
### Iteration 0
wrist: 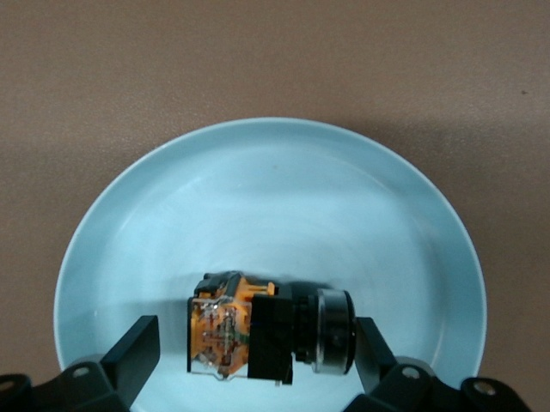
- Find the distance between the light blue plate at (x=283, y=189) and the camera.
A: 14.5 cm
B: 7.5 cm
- A
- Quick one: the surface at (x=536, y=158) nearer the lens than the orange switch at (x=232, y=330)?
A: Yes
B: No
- B
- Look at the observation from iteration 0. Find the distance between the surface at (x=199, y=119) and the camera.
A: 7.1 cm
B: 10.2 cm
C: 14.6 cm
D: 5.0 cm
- C

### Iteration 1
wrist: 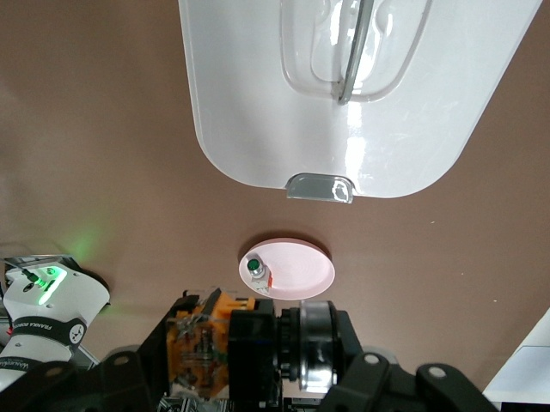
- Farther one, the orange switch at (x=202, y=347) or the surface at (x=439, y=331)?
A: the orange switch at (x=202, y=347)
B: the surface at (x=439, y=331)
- B
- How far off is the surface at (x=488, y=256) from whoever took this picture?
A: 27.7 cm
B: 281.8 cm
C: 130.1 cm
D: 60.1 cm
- D
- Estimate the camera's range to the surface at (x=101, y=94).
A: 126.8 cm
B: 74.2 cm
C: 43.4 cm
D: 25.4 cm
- C
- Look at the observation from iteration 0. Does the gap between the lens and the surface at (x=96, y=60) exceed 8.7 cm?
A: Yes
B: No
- A

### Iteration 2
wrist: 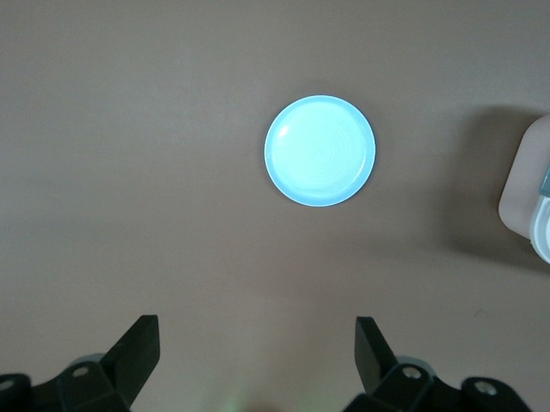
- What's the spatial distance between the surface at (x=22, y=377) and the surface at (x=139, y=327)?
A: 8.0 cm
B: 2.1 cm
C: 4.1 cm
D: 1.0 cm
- C
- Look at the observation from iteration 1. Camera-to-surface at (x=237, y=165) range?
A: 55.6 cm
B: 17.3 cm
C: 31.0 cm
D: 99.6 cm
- C
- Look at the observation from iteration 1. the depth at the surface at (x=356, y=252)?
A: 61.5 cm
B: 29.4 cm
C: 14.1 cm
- A
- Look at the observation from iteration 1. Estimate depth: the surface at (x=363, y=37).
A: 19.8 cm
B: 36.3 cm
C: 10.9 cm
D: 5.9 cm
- A
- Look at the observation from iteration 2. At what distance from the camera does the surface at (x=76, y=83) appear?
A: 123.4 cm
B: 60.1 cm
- B
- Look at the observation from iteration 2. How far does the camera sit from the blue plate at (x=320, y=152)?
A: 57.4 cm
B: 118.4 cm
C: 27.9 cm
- A
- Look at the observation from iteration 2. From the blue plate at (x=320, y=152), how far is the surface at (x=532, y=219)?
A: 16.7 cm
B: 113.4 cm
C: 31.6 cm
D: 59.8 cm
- C
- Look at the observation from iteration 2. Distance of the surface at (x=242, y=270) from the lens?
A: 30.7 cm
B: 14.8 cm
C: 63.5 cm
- C
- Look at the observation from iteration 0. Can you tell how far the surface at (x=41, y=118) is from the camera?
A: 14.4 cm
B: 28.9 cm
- A
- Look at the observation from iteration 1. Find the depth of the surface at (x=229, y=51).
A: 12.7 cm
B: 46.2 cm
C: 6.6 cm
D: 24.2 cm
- D
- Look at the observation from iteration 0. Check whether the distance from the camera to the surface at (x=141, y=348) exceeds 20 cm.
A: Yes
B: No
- B
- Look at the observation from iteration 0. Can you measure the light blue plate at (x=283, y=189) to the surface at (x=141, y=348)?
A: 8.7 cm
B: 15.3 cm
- A
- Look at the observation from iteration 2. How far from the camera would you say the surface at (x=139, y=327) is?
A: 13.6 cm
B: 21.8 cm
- A
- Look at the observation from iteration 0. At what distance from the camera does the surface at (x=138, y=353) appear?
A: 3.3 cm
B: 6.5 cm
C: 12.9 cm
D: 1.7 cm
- C
